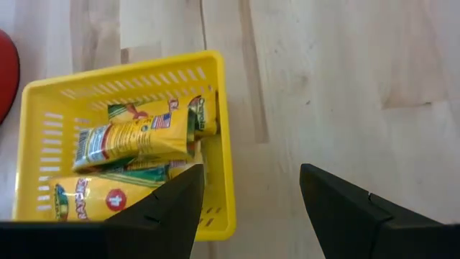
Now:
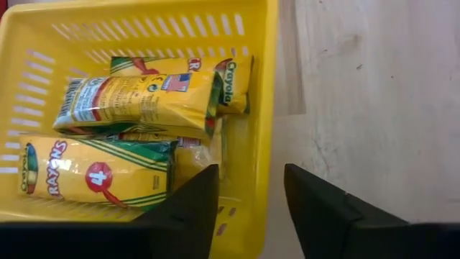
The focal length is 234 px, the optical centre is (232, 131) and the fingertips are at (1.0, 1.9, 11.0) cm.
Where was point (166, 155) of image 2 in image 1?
[163, 175]
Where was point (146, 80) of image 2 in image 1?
[139, 123]
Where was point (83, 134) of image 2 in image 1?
[95, 171]
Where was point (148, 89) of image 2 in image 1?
[141, 130]
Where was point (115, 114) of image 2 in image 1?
[119, 152]
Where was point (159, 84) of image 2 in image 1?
[149, 125]
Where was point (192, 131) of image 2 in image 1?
[179, 154]
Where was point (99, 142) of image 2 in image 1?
[112, 174]
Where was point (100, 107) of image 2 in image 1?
[107, 149]
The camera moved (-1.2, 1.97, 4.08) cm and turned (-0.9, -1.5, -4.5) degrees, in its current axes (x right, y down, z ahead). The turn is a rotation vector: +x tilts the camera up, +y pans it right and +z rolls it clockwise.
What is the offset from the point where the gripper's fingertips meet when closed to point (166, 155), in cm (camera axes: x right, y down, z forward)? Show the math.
Same point in image 1: (163, 175)
Lens distortion: too large to triangulate
Estimated depth ~ 10.8 cm
Right of the camera = (x - centre x) * depth / focal length = (166 - 232) * 10.8 / 234 = -3.0 cm
Down from the camera = (y - centre y) * depth / focal length = (155 - 131) * 10.8 / 234 = 1.1 cm
Offset = (right, down, depth) - fingertips = (-3.0, 1.1, 10.8) - (1.0, 1.9, 11.0) = (-4.0, -0.8, -0.2) cm
Between the fingers? maybe
